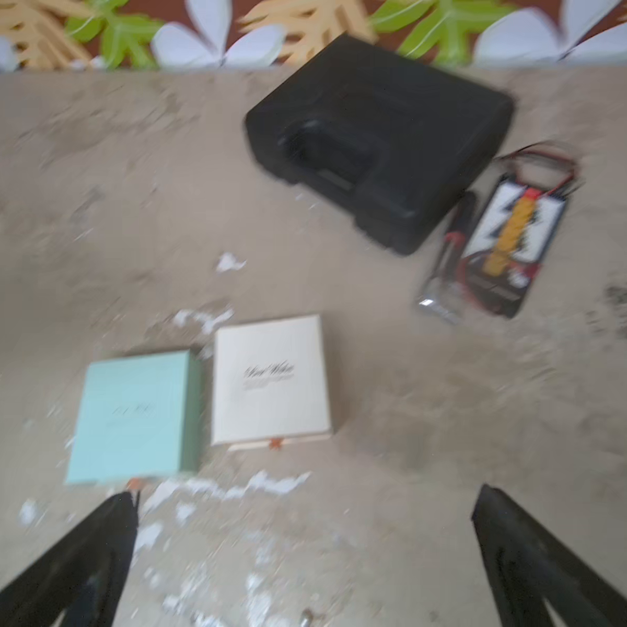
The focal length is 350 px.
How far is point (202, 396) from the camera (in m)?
0.33
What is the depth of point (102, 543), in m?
0.08
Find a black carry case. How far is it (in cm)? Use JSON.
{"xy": [377, 129], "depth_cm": 35.1}
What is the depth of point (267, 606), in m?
0.25
